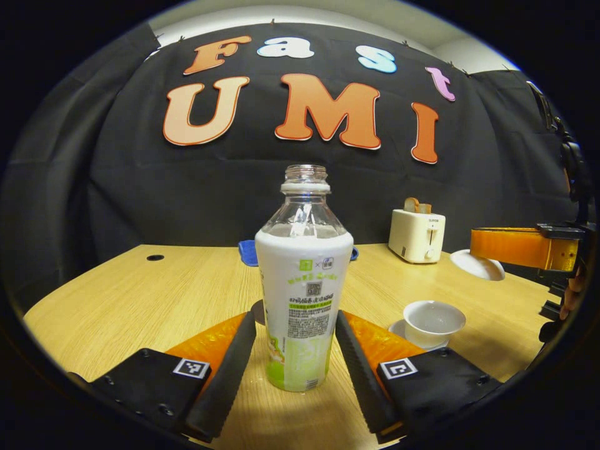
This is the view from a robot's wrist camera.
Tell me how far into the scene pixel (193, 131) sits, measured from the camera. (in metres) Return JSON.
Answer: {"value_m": 0.53}
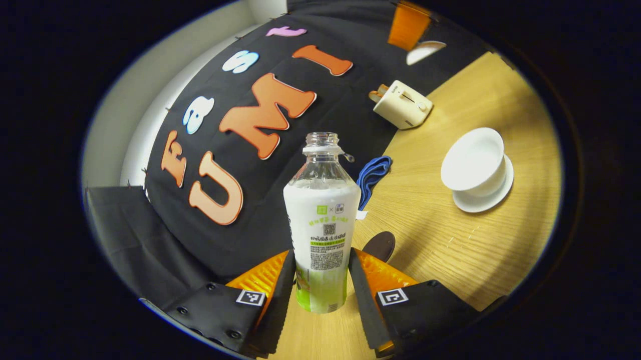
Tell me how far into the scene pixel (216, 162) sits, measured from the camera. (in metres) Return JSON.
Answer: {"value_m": 0.61}
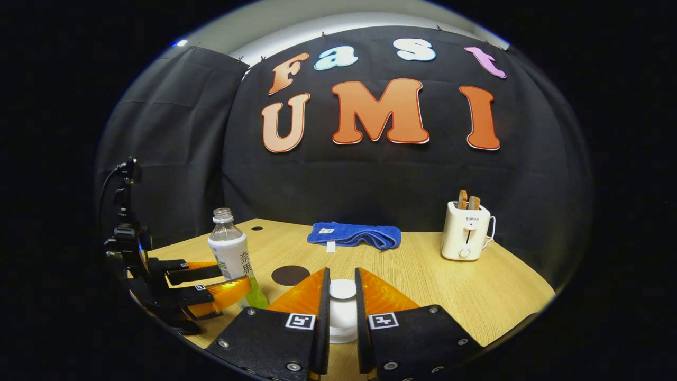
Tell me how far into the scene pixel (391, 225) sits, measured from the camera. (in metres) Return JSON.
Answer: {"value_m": 0.62}
